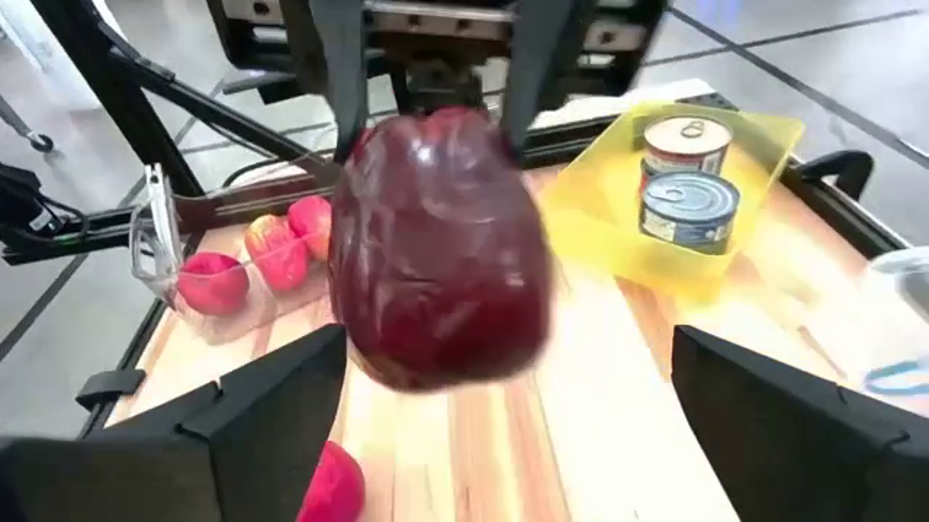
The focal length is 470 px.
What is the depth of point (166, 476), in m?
0.052
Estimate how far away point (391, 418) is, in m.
0.391
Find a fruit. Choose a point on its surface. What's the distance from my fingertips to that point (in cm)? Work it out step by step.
Where the fingertips would meet: at (512, 344), depth ~ 10.9 cm
Fruit: at (436, 268), depth ~ 11.3 cm
Ahead = object depth - fingertip depth = 11.3 - 10.9 = 0.4 cm
Right of the fingertips ~ -1.8 cm
Down from the fingertips ~ -1.7 cm
Total distance = sqrt(ahead**2 + right**2 + down**2) = sqrt(0.4**2 + (-1.8)**2 + (-1.7)**2) = 2.5 cm
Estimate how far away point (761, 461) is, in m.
0.078
